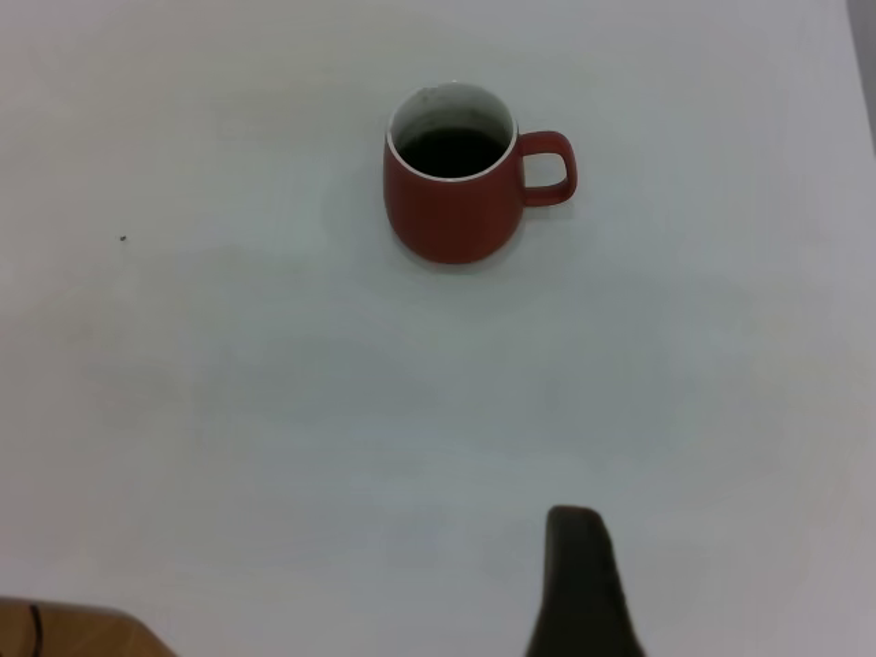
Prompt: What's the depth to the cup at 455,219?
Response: 514 millimetres

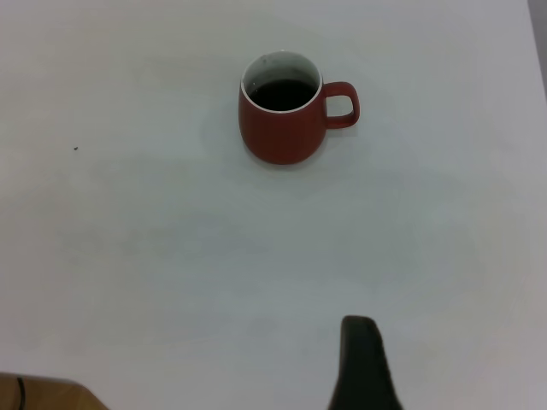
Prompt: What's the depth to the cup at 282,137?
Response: 515 millimetres

